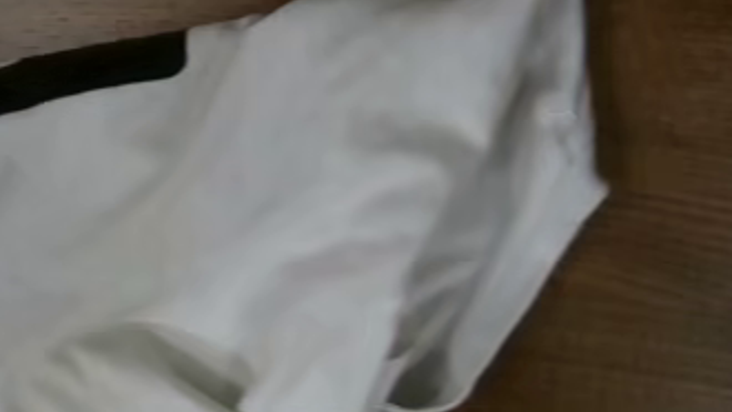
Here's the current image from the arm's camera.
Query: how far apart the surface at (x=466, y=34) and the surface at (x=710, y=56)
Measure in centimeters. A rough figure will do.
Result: 7 cm
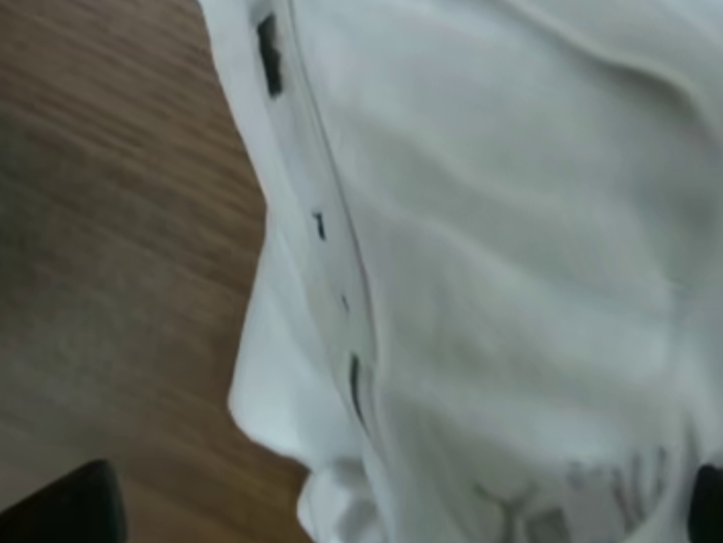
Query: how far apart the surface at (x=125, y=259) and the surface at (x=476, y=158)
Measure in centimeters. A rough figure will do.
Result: 9 cm
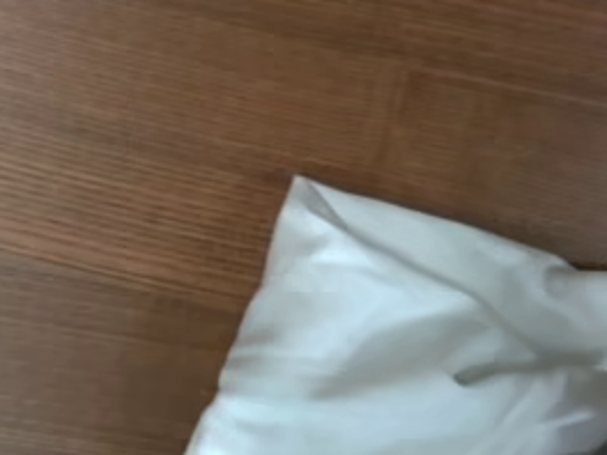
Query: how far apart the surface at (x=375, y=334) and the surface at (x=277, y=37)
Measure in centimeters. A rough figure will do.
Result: 12 cm
